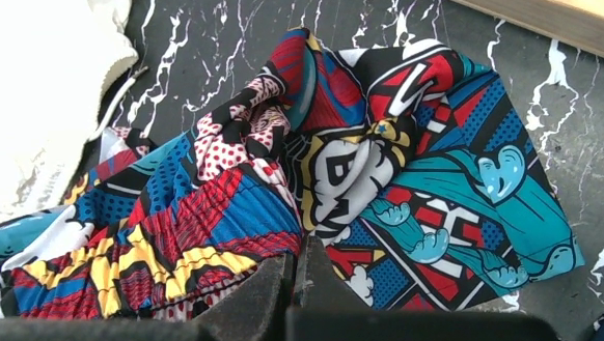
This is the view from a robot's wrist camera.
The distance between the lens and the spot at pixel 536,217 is 25.1 cm.
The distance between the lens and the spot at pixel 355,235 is 31.0 cm.
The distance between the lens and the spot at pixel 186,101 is 40.7 cm.
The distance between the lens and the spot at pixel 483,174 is 26.8 cm.
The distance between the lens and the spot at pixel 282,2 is 36.1 cm.
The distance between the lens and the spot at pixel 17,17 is 47.2 cm.
